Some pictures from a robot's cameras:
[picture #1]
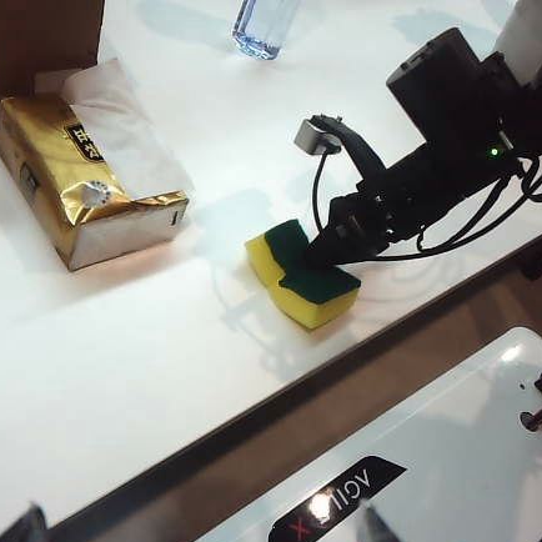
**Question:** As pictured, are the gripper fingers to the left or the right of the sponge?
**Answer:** Left

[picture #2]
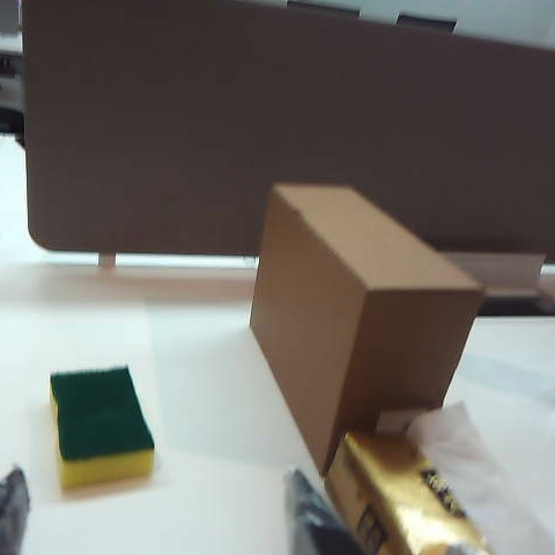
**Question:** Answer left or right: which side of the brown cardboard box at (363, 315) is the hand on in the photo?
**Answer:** Left

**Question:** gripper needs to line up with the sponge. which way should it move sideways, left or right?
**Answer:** Left

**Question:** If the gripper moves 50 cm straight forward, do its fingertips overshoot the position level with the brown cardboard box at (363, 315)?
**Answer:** Yes

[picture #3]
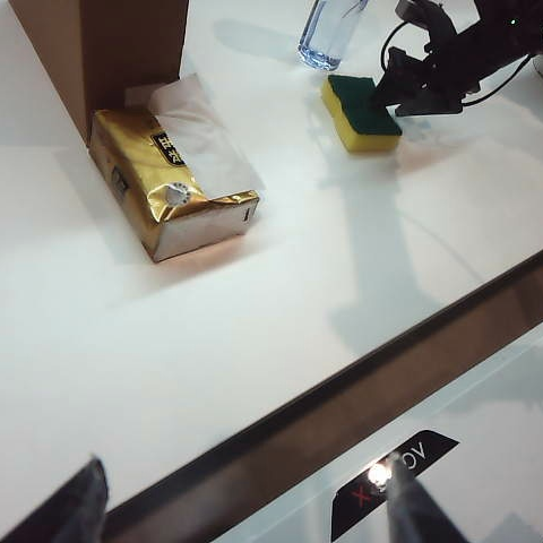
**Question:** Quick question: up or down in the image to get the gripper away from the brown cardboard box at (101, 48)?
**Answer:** Down

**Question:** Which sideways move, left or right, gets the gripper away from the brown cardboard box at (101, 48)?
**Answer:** Right

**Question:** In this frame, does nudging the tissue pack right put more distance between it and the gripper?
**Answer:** No

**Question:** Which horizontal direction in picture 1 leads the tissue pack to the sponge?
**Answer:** Right

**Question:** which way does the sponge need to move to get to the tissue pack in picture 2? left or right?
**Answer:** Right

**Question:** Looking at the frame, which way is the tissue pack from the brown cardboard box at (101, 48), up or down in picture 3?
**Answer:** Down

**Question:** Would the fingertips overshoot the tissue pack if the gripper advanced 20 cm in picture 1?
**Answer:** No

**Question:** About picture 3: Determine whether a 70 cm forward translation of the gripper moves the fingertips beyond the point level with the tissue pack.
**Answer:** Yes

